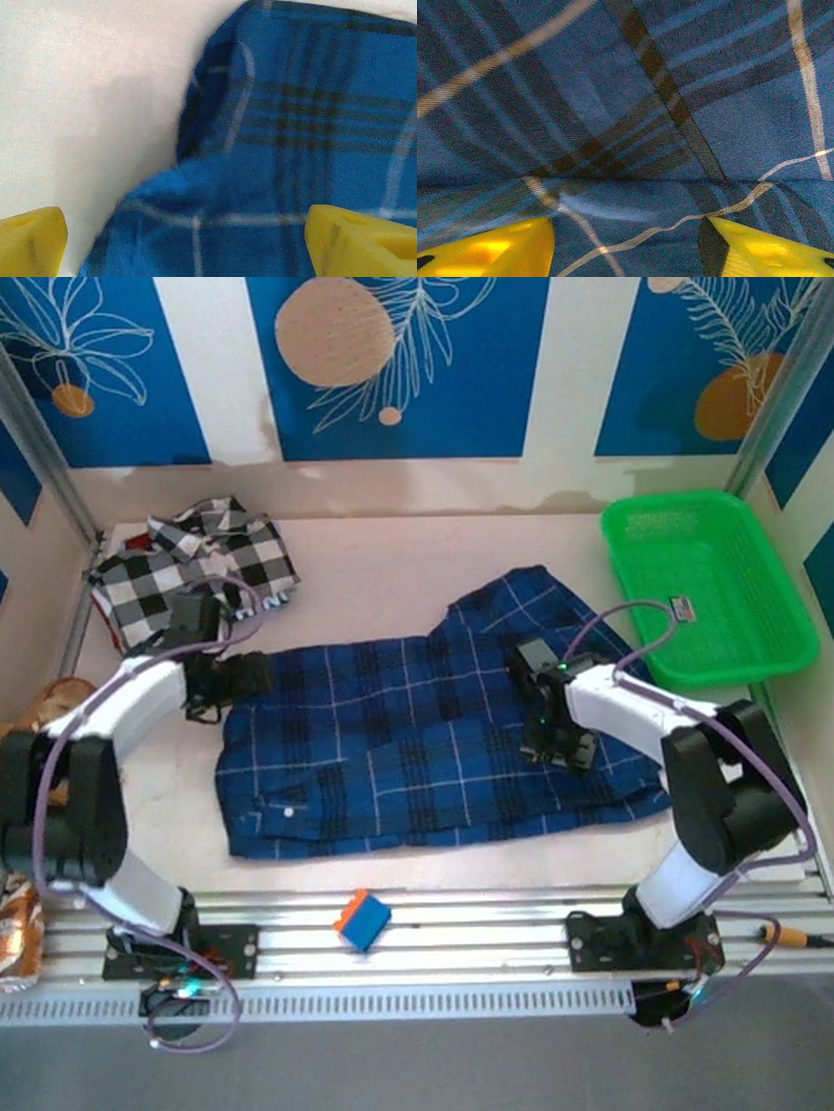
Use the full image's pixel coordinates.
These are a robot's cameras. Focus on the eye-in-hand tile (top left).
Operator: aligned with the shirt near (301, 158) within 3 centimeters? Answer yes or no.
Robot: No.
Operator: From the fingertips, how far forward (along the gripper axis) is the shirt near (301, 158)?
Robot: That'd be 5.9 centimeters.
